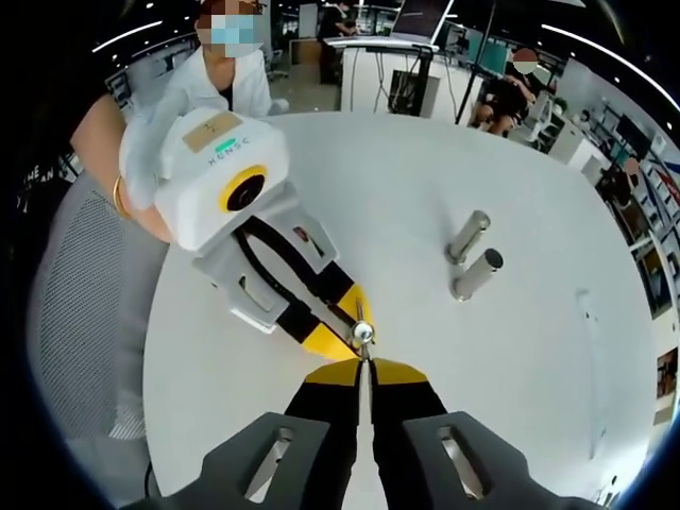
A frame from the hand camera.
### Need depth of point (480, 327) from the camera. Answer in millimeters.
189 millimeters, roughly.

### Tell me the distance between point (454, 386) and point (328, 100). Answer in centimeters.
283.1 centimeters

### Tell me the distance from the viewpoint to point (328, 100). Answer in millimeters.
It's about 2155 millimeters away.

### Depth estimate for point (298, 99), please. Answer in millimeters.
Around 2177 millimeters.

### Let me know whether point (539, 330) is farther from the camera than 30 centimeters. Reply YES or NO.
NO

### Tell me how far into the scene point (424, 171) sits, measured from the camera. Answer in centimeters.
Depth: 30.5 centimeters.

